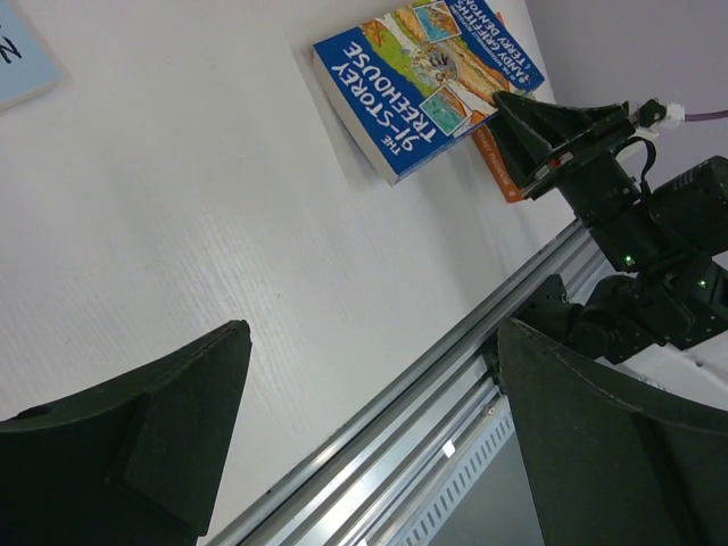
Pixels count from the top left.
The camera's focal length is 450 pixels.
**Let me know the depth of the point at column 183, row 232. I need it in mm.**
312 mm

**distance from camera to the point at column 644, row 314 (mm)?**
424 mm

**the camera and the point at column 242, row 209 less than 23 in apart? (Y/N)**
Y

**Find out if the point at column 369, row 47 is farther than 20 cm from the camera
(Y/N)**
Y

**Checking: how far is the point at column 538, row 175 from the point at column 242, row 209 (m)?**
0.273 m

